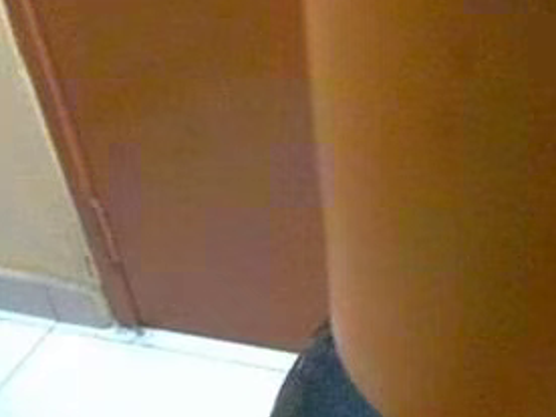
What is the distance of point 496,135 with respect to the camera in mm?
46

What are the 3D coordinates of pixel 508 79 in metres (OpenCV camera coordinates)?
(0.013, -0.007, 0.044)

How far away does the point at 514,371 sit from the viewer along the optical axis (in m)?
0.055

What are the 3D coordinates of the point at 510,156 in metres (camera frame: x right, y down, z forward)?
(0.013, -0.003, 0.046)

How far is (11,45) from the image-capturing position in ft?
3.480

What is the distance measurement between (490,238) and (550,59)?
0.040 feet

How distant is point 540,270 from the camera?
1.94 inches

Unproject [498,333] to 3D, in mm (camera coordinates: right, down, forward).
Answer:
(15, 8, 54)

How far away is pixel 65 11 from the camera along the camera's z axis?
1000mm

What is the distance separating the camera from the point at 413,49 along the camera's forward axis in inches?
1.88

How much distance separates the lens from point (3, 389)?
1.200 m

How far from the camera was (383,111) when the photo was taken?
2.03 inches

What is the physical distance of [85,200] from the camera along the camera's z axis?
1154mm
